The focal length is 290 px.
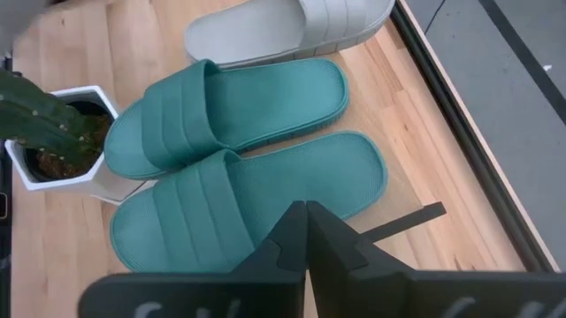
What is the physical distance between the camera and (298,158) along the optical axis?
10.80 inches

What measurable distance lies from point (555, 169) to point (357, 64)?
1356 millimetres

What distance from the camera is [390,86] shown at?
484 millimetres

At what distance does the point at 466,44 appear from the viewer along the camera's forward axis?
149.4 cm

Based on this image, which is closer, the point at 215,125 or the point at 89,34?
the point at 215,125

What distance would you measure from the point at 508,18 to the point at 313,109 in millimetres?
1873

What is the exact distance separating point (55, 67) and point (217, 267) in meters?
0.578

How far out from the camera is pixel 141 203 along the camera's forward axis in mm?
258

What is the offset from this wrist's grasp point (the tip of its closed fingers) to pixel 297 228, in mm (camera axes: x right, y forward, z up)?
(-6, -30, 0)

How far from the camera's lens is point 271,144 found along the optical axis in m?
0.291

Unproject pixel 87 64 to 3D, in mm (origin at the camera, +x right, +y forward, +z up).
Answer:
(-375, 549, 186)

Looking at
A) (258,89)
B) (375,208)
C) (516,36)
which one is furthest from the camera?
(516,36)

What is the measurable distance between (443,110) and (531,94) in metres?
1.364

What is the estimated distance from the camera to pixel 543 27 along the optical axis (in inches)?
58.64

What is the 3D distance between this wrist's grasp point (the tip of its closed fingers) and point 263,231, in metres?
0.155

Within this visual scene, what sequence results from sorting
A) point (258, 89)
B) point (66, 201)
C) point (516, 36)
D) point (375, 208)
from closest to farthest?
point (375, 208), point (258, 89), point (66, 201), point (516, 36)

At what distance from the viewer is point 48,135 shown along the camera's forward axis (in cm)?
29.8

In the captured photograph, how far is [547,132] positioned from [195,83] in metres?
1.702

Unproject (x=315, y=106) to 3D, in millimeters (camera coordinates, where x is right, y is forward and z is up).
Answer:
(36, 292, 55)

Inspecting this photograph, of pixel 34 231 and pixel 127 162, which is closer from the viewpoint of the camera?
pixel 127 162

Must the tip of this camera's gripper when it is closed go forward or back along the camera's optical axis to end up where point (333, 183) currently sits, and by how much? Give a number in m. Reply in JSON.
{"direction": "forward", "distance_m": 0.155}

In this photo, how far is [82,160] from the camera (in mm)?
346

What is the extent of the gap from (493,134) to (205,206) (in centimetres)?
154.8

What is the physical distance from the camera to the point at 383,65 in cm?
49.7

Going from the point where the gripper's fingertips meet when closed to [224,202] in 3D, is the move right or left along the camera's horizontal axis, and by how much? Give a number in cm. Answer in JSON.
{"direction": "left", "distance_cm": 5.6}

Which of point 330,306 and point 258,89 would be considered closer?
point 330,306

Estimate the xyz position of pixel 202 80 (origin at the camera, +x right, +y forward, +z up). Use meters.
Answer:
(-0.072, 0.264, 0.074)
